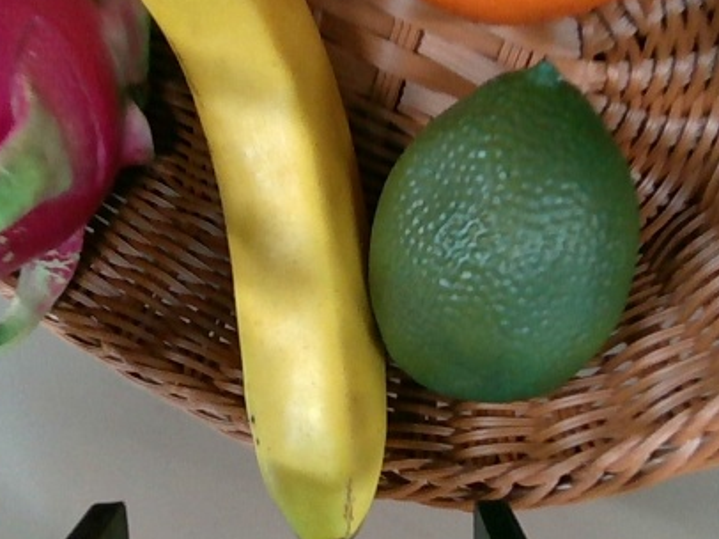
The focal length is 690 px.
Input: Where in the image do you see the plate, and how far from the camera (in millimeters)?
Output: I don't see a plate.
Input: Give the pixel coordinates of a banana.
Output: (280,201)
Input: For alignment with the lime at (503,257), is a rightward move of the end effector required?
Output: yep
